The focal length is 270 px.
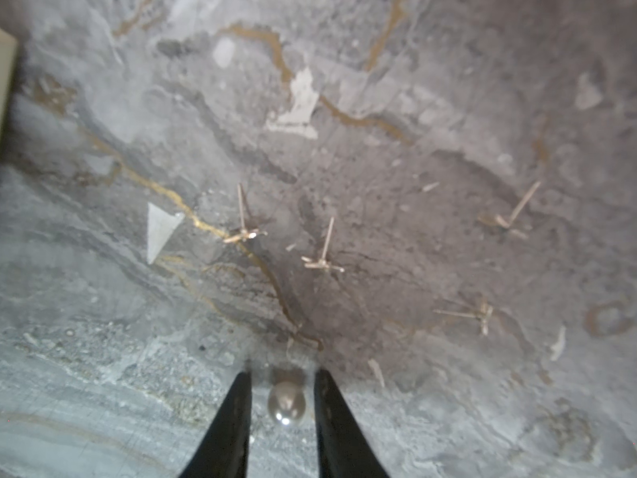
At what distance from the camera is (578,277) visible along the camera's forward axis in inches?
3.34

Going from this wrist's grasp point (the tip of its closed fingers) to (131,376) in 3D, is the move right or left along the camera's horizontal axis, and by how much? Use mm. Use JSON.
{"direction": "left", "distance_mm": 62}

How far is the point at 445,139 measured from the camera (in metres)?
0.07

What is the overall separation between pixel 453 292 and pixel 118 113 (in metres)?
0.10

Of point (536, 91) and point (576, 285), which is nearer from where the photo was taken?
point (536, 91)

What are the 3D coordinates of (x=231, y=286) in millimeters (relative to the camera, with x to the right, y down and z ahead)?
(-28, 14, 81)

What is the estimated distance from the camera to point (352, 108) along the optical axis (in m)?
0.06

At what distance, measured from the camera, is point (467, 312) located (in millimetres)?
89

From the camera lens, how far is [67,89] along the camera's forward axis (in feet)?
0.18

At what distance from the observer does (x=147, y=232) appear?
0.238 feet

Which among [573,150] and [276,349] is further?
[276,349]

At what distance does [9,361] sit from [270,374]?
0.11 meters

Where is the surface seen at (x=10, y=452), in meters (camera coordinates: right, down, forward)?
(-0.158, 0.103, 0.118)

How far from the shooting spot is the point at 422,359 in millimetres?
96

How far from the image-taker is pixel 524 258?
0.08 meters

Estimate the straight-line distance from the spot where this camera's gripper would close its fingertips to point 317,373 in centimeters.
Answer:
1.2

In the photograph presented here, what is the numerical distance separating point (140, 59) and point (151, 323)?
74mm

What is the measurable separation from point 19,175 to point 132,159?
0.03m

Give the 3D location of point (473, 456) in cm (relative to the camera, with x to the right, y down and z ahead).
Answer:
(6.3, 8.4, 12.0)

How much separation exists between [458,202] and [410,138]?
0.068 ft

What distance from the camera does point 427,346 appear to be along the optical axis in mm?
94

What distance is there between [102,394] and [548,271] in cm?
16.3

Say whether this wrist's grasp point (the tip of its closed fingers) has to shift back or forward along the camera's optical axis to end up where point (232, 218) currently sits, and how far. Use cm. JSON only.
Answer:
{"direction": "back", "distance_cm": 2.3}

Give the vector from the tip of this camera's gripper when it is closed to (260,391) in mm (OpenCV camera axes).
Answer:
(-11, 5, 7)
